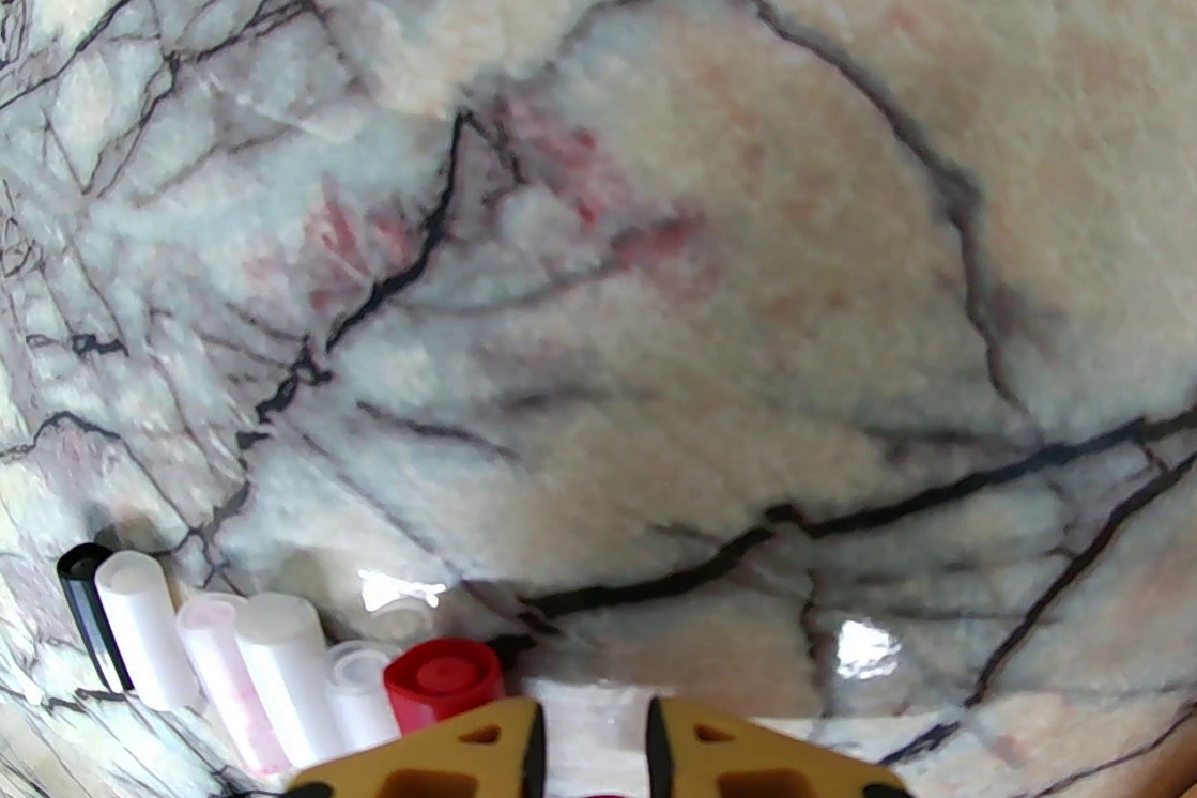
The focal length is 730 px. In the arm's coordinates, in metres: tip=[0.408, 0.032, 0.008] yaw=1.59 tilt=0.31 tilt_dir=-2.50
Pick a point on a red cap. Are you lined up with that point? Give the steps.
Red cap: pixel (443, 677)
Going straight down, the gripper lands at: (618, 674)
Error right in the image: about -0.025 m
Error up in the image: about -0.003 m
Image right, in the arm's axes = (cos(yaw), sin(yaw)) = (cos(1.59), sin(1.59)) = (-0.019, 1.000)
Image up, in the arm's axes = (-sin(yaw), cos(yaw)) = (-1.000, -0.019)
Move = error right * image right + error up * image up = -0.025 * (-0.019, 1.000) + (-0.003) * (-1.000, -0.019) = (0.003, -0.025) m
Goal = tip + move = (0.408, 0.032) + (0.003, -0.025) = (0.411, 0.007) m
Distance to move = sqrt(0.003^2 + (-0.025)^2) = 0.025 m
Lined up (within 0.02 m)? 0.025 >= 0.02, so no
